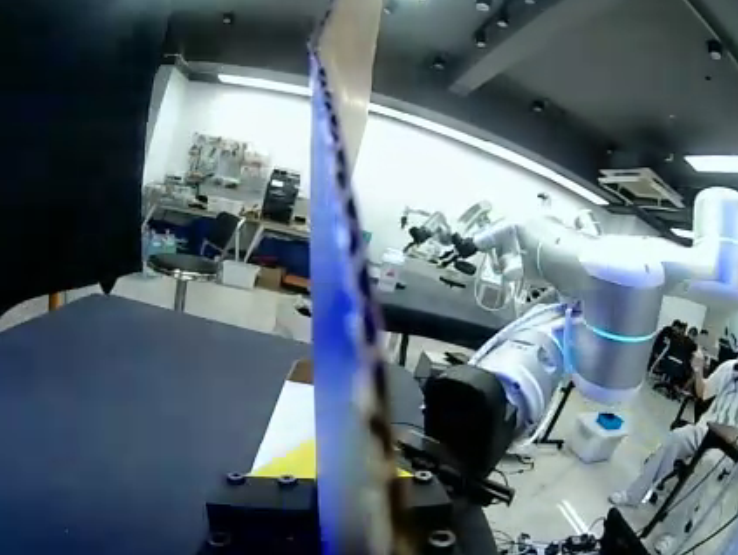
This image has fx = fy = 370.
What's the camera's distance to pixel (91, 428)? Roughly is fine. about 0.3 m
Not the pixel distance, the real one: how far is pixel (91, 428) from pixel (199, 18)? Roughly is fine. about 4.9 m
Distance from camera to pixel (218, 173) minus distance to pixel (574, 84): what is it? Roughly is fine. about 1.1 m
Along the viewing direction, how far away is pixel (278, 121)? Roughly is fine. about 4.5 m
the depth at pixel (211, 117)? Roughly is fine. about 4.4 m
